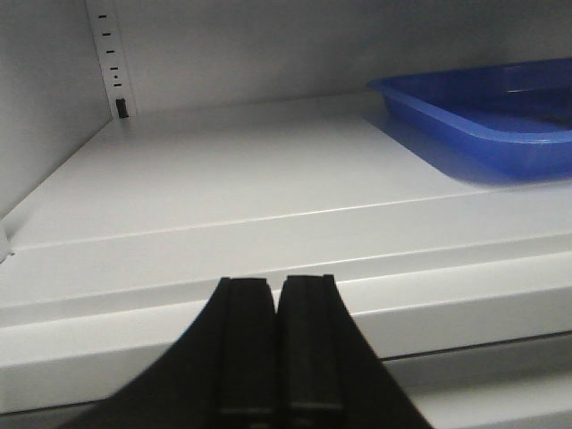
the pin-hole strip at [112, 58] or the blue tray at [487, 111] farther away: The pin-hole strip
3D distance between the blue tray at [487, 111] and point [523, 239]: 0.258 meters
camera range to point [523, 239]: 0.205 meters
